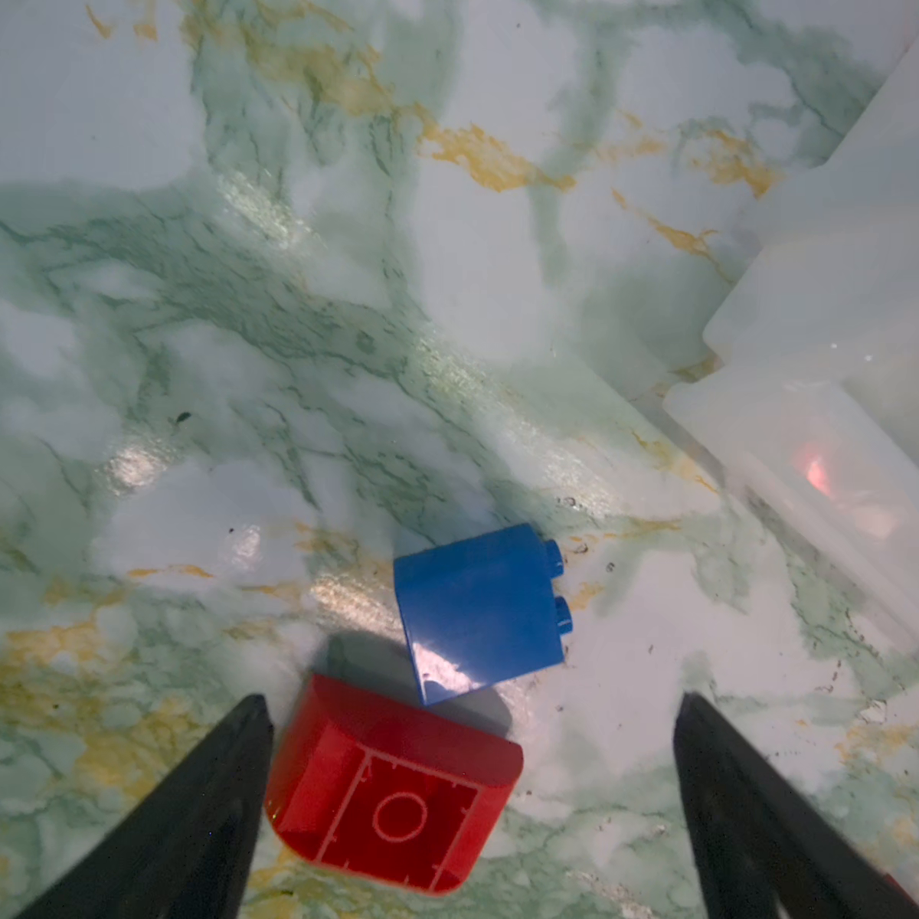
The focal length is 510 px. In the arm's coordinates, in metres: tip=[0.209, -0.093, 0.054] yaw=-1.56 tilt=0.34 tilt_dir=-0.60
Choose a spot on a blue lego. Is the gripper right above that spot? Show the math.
Blue lego: at (479, 617)
Where the gripper would land: (436, 621)
Gap right in the picture ≈ 0.010 m
Gap up in the picture ≈ 0.000 m
Picture right, in the arm's axes = (cos(yaw), sin(yaw)) = (cos(-1.56), sin(-1.56)) = (0.011, -1.000)
Picture up, in the arm's axes = (-sin(yaw), cos(yaw)) = (1.000, 0.011)
Move = gap right × picture right + gap up × picture up = 0.010 × (0.011, -1.000) + 0.000 × (1.000, 0.011) = (0.000, -0.010) m
Goal = tip + move = (0.209, -0.093) + (0.000, -0.010) = (0.209, -0.103) m
Distance to move = √(0.000² + (-0.010)²) = 0.010 m
Lined up (within 0.02 m)? 0.010 < 0.02, so yes
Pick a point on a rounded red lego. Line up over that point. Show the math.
Rounded red lego: at (393, 802)
Where the gripper would land: (436, 621)
Gap right in the picture ≈ -0.012 m
Gap up in the picture ≈ -0.043 m
Picture right, in the arm's axes = (cos(yaw), sin(yaw)) = (cos(-1.56), sin(-1.56)) = (0.011, -1.000)
Picture up, in the arm's axes = (-sin(yaw), cos(yaw)) = (1.000, 0.011)
Move = gap right × picture right + gap up × picture up = -0.012 × (0.011, -1.000) + (-0.043) × (1.000, 0.011) = (-0.043, 0.012) m
Goal = tip + move = (0.209, -0.093) + (-0.043, 0.012) = (0.166, -0.081) m
Distance to move = √((-0.043)² + 0.012²) = 0.045 m
Lined up before moving (within 0.02 m)? 0.045 ≥ 0.02, so no
